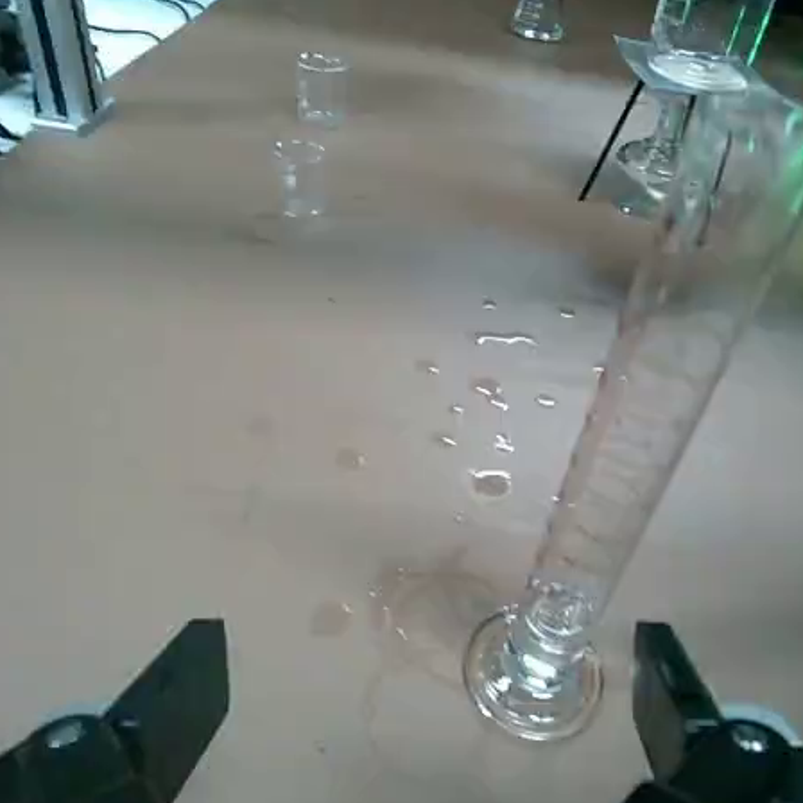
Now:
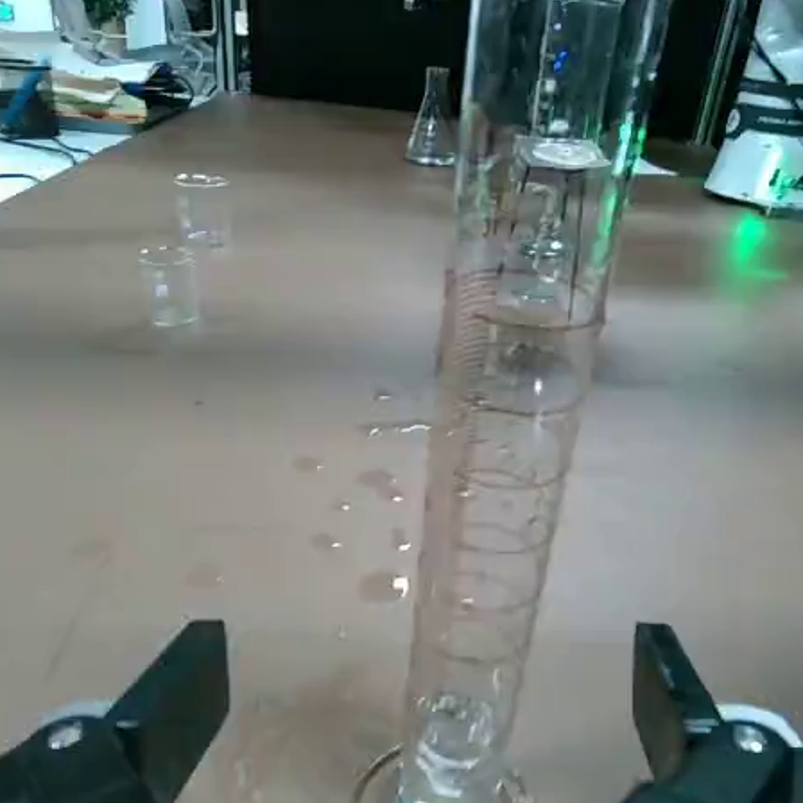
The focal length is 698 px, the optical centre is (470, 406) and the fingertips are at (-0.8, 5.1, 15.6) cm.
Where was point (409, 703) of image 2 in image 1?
[528, 584]
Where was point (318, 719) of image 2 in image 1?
[442, 581]
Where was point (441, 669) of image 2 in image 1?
[554, 565]
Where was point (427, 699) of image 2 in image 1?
[541, 583]
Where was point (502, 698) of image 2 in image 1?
[599, 589]
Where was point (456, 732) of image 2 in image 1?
[557, 608]
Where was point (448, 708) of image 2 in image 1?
[554, 591]
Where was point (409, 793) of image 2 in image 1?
[521, 646]
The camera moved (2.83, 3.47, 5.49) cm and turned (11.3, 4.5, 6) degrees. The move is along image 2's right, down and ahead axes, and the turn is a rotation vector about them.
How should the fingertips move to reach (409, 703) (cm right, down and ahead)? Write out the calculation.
Same point in image 1: (528, 584)
Lens distortion: small
Without the rotation = (528, 584) rotated by (-11.3, -4.5, -6) degrees = (502, 734)
Disparity in x = 502 - 409 = 93 px
Pixels from centre = 502 - 470 = 32 px
Depth = (focal length * move right - pixels from centre * move ahead) / disparity = (698 * 2.83 - 32 * 5.49) / 93 = (1975.34 - 175.68) / 93 = 1799.66 / 93 = 19.4 cm
Right of the camera = (x - centre x) * depth / focal length = (409 - 470) * 19.4 / 698 = -1.7 cm
Down from the camera = (y - centre y) * depth / focal length = (703 - 406) * 19.4 / 698 = 8.3 cm
From the fingertips = (right, down, depth) - fingertips = (-1.7, 8.3, 19.4) - (-0.8, 5.1, 15.6) = (-0.9, 3.2, 3.8) cm
Between the fingers? no
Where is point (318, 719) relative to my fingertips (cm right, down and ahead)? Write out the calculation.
Same point in image 1: (442, 581)
Lens distortion: small
Without the rotation = (442, 581) rotated by (-11.3, -4.5, -6) degrees = (410, 744)
Disparity in x = 410 - 318 = 92 px
Pixels from centre = 410 - 470 = -60 px
Depth = (focal length * move right - pixels from centre * move ahead) / disparity = (698 * 2.83 - (-60) * 5.49) / 92 = (1975.34 - (-329.4)) / 92 = 2304.74 / 92 = 25.1 cm
Right of the camera = (x - centre x) * depth / focal length = (318 - 470) * 25.1 / 698 = -5.5 cm
Down from the camera = (y - centre y) * depth / focal length = (719 - 406) * 25.1 / 698 = 11.3 cm
From the fingertips = (right, down, depth) - fingertips = (-5.5, 11.3, 25.1) - (-0.8, 5.1, 15.6) = (-4.7, 6.2, 9.5) cm
Between the fingers? no
